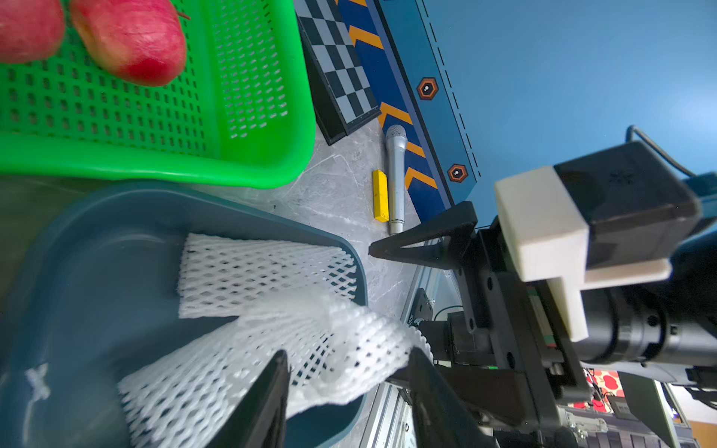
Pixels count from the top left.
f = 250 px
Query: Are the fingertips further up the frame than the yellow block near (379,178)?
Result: No.
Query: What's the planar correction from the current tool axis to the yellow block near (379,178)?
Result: Right: 5.6 centimeters, down: 6.1 centimeters.
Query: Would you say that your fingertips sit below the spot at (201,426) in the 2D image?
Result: No.
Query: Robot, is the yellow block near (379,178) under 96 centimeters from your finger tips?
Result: Yes.
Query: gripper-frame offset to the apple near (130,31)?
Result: Left: 13.7 centimeters, up: 11.6 centimeters, forward: 12.7 centimeters.
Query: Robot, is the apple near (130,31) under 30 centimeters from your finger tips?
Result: Yes.
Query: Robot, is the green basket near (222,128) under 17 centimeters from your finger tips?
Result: No.
